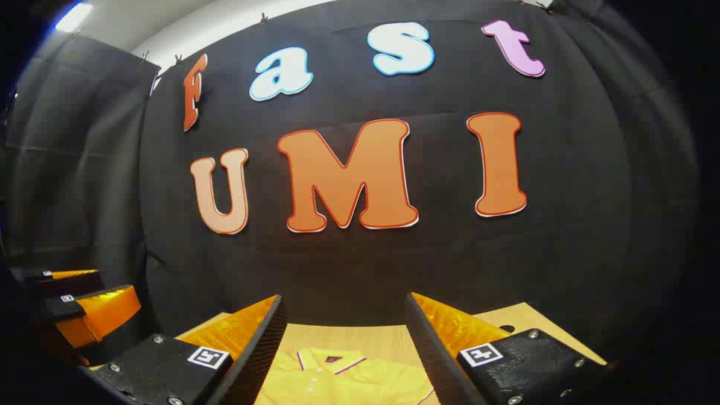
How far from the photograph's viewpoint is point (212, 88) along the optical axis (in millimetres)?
643

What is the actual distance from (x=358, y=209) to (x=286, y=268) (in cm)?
29.6

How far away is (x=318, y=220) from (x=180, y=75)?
0.921 metres

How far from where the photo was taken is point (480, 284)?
601mm

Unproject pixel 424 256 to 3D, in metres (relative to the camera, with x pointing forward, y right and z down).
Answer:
(0.601, 0.172, 0.161)

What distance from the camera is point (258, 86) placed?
2.080 feet

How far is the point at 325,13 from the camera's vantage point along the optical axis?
571 millimetres

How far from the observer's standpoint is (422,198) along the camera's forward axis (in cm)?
57.5

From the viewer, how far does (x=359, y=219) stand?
0.605m

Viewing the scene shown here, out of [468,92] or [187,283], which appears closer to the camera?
[468,92]

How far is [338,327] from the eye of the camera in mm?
658

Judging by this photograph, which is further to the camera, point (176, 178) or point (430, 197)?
point (176, 178)

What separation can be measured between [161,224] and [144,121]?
0.462m

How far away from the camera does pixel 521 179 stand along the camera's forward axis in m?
0.535

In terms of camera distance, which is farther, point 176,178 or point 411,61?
point 176,178

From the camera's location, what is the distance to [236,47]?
24.46 inches

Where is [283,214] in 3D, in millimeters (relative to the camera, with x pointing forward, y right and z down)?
(636, -211, 39)

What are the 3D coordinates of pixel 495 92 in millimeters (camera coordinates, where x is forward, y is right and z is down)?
(518, 384, -335)

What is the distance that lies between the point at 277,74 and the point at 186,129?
406 millimetres

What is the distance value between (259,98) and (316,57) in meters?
0.233

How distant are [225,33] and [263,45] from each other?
0.301 meters
